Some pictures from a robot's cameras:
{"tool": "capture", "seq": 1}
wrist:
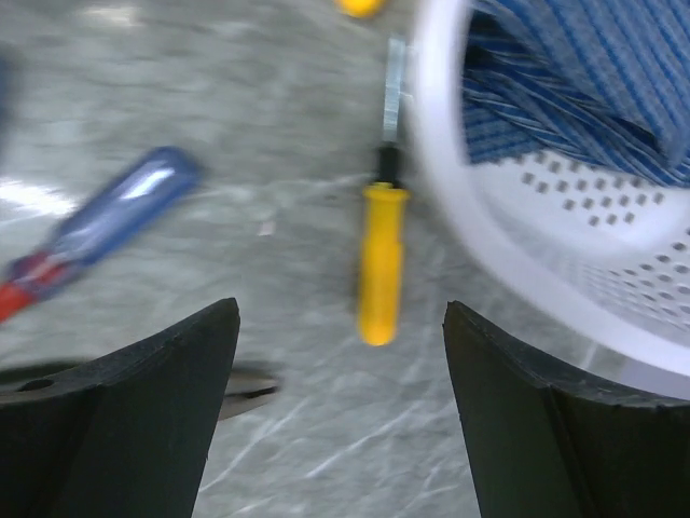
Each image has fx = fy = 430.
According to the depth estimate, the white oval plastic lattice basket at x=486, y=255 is 0.149 m from the camera.
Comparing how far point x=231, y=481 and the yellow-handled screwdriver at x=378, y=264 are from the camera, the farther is point x=231, y=481.
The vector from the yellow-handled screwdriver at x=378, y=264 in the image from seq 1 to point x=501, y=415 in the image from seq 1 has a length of 0.118 m.
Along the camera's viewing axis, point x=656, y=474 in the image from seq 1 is 0.048 m out.
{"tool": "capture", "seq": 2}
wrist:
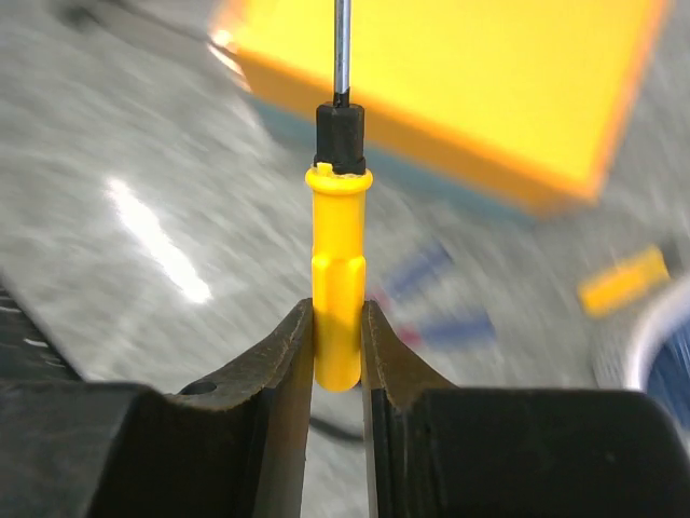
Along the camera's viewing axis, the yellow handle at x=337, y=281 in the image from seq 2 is 0.128 m out.
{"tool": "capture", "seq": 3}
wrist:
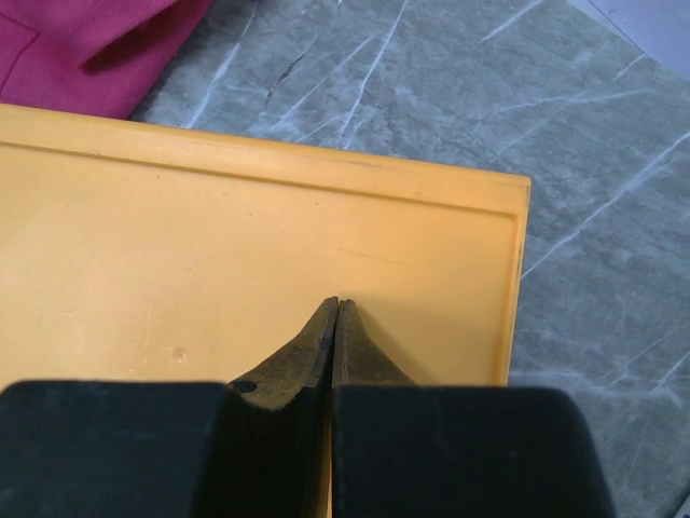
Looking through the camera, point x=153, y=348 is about 0.152 m away.
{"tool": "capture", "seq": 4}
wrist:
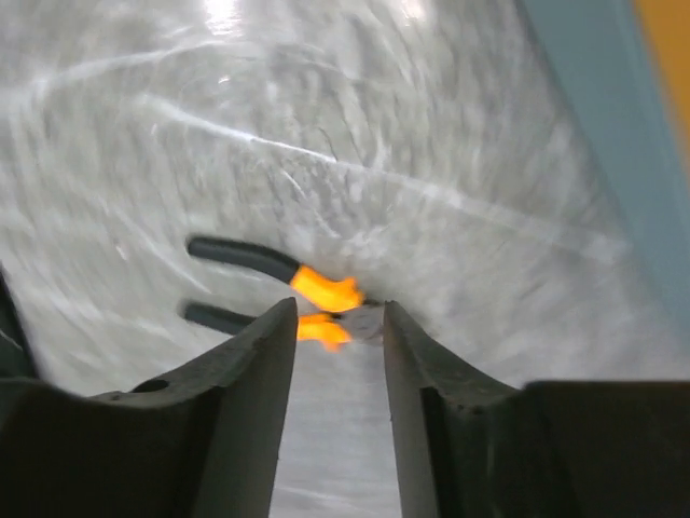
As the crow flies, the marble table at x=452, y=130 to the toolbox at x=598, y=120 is 0.070 m.
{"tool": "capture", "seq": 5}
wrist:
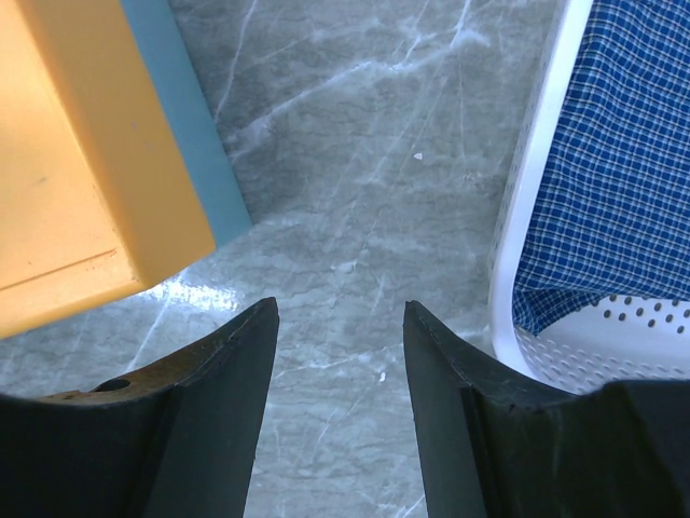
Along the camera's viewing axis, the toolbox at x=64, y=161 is 0.127 m out.
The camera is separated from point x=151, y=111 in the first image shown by 0.170 m.
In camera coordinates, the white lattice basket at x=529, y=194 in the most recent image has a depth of 0.187 m.
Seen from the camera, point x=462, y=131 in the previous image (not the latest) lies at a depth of 0.208 m.
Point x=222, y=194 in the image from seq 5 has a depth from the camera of 0.237 m.
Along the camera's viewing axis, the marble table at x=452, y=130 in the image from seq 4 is 0.208 m out.
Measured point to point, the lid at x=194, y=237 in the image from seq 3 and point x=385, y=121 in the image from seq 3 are 0.193 m apart.
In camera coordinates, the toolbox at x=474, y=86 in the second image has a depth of 0.246 m.
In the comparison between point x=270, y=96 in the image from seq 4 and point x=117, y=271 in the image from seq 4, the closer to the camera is point x=270, y=96 in the image from seq 4.
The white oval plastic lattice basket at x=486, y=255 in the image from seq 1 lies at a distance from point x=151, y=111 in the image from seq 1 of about 0.142 m.
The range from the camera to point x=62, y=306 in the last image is 0.135 m.
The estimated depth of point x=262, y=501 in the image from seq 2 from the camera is 0.069 m.
